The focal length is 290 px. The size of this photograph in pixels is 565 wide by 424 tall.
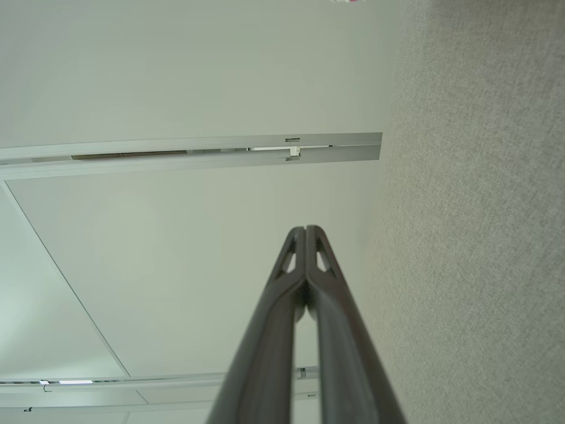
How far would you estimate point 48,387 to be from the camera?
1.228m

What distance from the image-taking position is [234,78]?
63.8 cm

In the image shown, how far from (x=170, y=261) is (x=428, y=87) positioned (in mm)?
835

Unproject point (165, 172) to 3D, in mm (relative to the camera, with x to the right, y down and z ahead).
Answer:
(-290, -100, 734)

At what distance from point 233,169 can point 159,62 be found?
277 millimetres

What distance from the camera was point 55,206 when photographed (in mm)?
767

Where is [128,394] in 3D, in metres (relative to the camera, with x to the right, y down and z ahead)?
(-0.676, 0.802, 1.283)

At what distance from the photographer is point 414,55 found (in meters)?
0.274

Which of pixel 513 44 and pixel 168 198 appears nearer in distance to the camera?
pixel 513 44

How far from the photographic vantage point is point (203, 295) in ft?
3.227

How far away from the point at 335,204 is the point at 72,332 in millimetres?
1025

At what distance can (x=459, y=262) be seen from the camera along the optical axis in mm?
211

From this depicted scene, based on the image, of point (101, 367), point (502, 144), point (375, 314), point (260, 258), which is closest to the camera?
point (502, 144)

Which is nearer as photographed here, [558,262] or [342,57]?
[558,262]

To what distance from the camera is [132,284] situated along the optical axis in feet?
3.060

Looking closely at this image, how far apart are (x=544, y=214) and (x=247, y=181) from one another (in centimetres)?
66.8

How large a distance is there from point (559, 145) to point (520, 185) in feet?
0.098

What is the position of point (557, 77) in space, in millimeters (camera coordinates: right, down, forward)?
(130, -64, 126)

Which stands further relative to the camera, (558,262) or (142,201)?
(142,201)

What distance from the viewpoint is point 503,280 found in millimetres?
168

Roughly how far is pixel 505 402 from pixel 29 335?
4.586ft

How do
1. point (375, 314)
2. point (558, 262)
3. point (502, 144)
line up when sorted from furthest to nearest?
point (375, 314) > point (502, 144) > point (558, 262)

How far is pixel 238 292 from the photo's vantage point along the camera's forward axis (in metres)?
0.985
